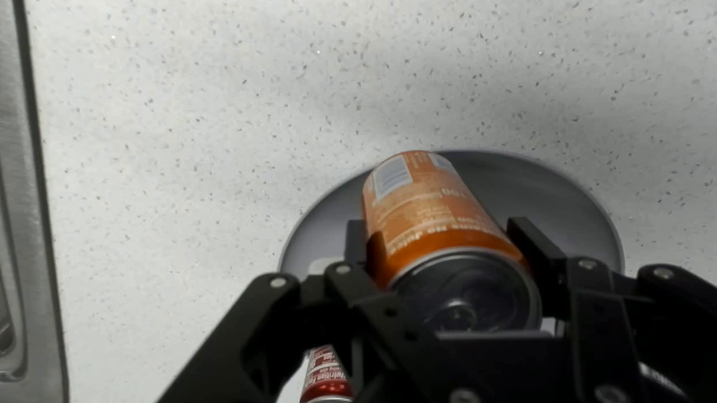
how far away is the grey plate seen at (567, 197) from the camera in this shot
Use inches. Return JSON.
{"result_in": 11.1}
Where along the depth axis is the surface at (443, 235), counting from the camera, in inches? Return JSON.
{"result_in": 5.3}
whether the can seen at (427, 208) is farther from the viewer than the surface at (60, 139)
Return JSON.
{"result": false}
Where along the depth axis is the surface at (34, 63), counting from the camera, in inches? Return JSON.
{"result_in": 10.3}
